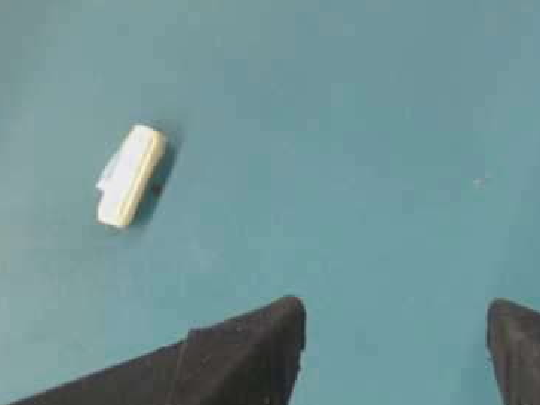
the rod len = 0.025m
breadth of the rod = 0.014m
